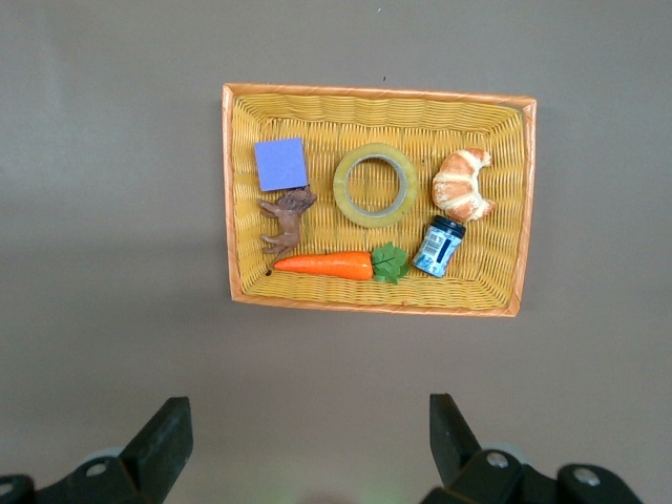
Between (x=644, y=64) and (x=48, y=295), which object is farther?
(x=48, y=295)

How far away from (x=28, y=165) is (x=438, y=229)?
0.596 m

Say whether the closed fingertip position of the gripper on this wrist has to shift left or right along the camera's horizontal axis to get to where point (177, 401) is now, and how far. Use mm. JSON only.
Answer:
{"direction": "left", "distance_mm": 45}

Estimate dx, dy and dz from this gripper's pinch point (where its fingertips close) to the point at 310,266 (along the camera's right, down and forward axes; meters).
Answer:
(-0.029, -0.042, 0.420)

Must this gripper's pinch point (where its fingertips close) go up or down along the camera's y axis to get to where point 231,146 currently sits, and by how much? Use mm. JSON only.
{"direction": "up", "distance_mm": 195}

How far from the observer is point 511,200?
21.60 inches

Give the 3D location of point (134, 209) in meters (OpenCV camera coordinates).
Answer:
(-0.299, -0.065, 0.594)

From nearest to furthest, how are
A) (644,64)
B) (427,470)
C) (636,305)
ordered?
1. (644,64)
2. (636,305)
3. (427,470)

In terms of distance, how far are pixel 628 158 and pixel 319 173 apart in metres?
0.438

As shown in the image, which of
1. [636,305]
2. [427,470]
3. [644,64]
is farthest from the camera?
[427,470]

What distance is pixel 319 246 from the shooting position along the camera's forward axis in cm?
59.8

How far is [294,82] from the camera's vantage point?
563mm

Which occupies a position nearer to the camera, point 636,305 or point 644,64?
point 644,64

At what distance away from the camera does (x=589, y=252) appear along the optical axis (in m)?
0.593

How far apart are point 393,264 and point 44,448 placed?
0.641 metres

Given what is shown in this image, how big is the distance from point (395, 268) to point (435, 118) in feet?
0.684

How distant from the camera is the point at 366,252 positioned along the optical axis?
0.583 metres

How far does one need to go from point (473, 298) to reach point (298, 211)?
0.273 meters

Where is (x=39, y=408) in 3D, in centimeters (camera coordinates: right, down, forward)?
(-48.1, 25.0, 64.7)

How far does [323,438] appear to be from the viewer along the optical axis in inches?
25.48

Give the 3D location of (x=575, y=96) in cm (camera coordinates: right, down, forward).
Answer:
(32.9, -21.9, 55.8)

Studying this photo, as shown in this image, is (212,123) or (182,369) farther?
(182,369)

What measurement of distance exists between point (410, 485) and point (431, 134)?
0.553 metres

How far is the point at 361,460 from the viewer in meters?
0.652

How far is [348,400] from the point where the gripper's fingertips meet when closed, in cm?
50.3

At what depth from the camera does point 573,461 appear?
2.128 ft

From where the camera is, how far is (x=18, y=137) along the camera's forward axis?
580 mm
